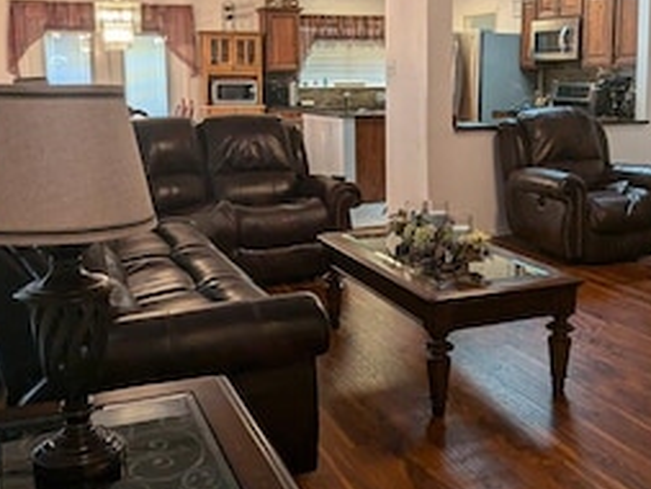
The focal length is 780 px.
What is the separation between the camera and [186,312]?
2.27 m

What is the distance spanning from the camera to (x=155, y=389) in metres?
1.76

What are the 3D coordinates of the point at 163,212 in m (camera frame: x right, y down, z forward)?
(-1.01, -0.21, 4.95)

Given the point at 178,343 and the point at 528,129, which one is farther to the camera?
the point at 528,129

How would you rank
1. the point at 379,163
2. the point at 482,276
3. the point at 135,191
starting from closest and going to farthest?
the point at 135,191 < the point at 482,276 < the point at 379,163

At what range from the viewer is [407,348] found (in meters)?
3.66

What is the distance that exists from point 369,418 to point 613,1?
5170 mm

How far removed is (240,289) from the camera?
2.88 metres

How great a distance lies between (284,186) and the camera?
5155 millimetres

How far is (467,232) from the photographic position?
3228 mm

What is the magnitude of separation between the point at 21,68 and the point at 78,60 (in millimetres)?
641

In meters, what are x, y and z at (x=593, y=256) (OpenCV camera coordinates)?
(1.73, 0.07, 4.93)

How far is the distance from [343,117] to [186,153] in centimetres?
268

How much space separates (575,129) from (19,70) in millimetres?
6470

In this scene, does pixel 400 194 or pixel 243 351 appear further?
pixel 400 194

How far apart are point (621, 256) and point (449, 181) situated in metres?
1.37

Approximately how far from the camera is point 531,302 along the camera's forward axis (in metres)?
2.94

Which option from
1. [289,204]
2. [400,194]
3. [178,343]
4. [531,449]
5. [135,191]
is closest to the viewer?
[135,191]

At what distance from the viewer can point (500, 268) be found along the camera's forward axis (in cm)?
332

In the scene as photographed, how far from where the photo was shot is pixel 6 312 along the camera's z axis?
2.17 metres

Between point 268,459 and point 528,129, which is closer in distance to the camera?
point 268,459

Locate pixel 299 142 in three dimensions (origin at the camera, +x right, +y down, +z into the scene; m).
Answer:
(-0.17, -0.72, 5.40)

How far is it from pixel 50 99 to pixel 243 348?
1.17 m
